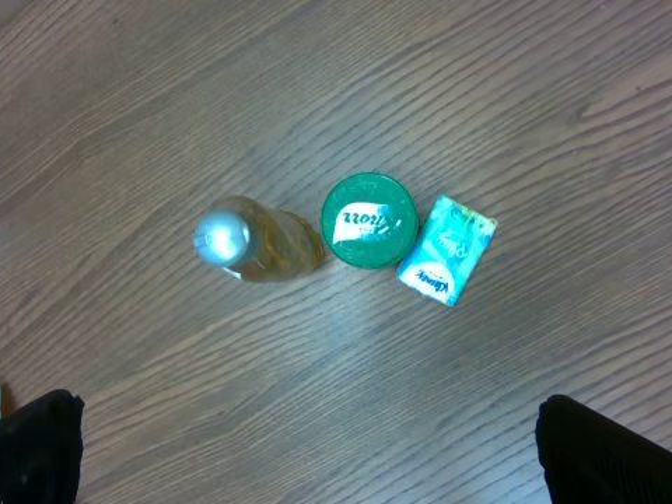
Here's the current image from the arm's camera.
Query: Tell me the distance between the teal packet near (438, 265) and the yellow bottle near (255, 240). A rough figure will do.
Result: 7 inches
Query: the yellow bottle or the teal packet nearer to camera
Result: the yellow bottle
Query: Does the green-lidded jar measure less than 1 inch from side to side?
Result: no
